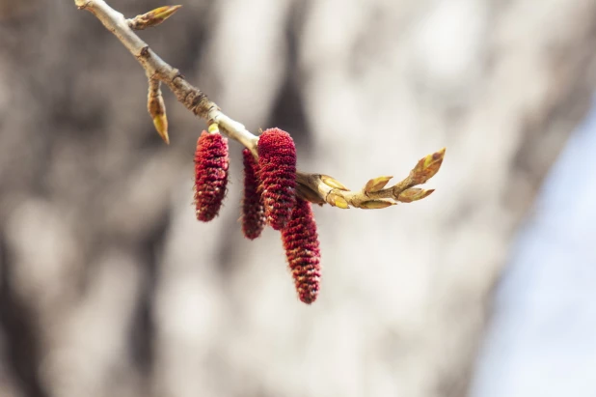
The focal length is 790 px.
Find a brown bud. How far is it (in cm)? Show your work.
Location: (157, 110)
Opposite edges: (150, 79), (166, 143)
Span in pixels = √((166 − 150)² + (143 − 79)²) = 66 px
Actual span ≈ 2.3 cm
Distance from the camera = focal length × actual span / span in pixels = 790 × 2.3 / 66 = 27.5 cm
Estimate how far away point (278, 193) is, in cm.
21.7
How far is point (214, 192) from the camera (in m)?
0.237
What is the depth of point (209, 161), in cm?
23.9
